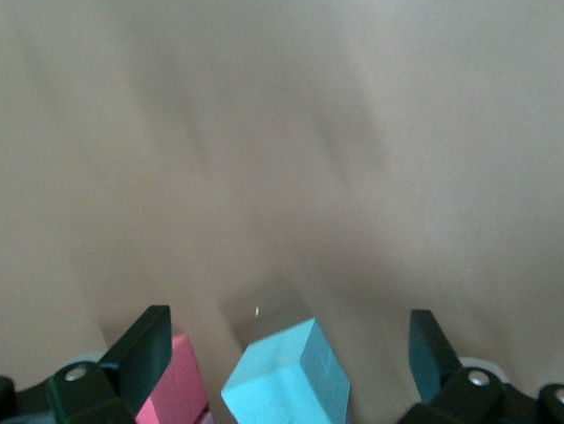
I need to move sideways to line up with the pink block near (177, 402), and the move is 3.6 inches left.
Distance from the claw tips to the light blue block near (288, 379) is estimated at 4.3 inches.
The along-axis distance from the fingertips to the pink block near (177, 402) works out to 4.8 inches.
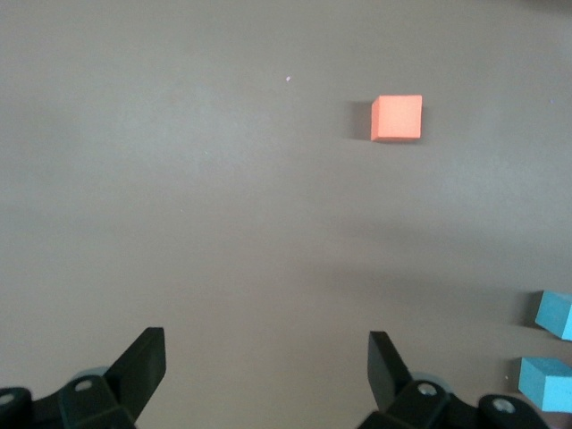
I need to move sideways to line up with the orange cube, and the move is 6.6 inches right.
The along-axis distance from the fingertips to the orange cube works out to 14.1 inches.
